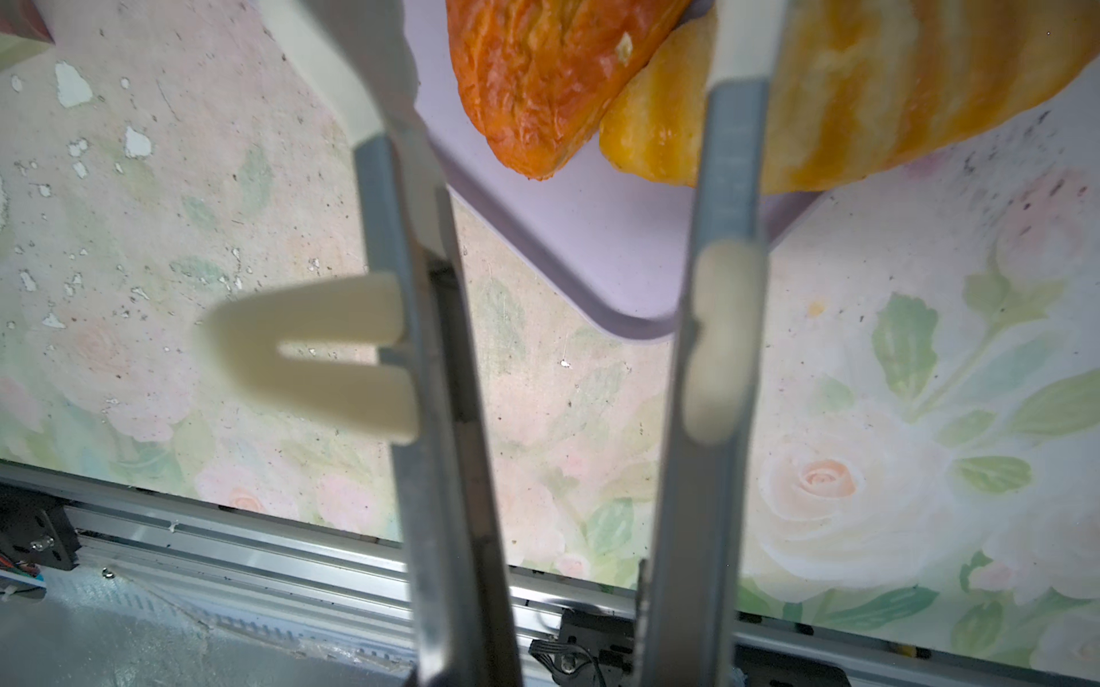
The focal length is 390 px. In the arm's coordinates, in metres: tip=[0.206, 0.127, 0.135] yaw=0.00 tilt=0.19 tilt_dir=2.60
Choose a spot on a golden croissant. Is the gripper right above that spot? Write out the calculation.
Golden croissant: at (899, 77)
Where the gripper would land: (591, 370)
Offset right in the image: about 0.085 m
Offset up in the image: about 0.110 m
Image right, in the arm's axes = (cos(yaw), sin(yaw)) = (cos(0.00), sin(0.00)) = (1.000, 0.000)
Image up, in the arm's axes = (-sin(yaw), cos(yaw)) = (0.000, 1.000)
Move = offset right * image right + offset up * image up = 0.085 * (1.000, 0.000) + 0.110 * (0.000, 1.000) = (0.085, 0.110) m
Goal = tip + move = (0.206, 0.127) + (0.085, 0.110) = (0.291, 0.237) m
Length of the move = sqrt(0.085^2 + 0.110^2) = 0.139 m
Lined up (within 0.02 m)? 0.139 >= 0.02, so no
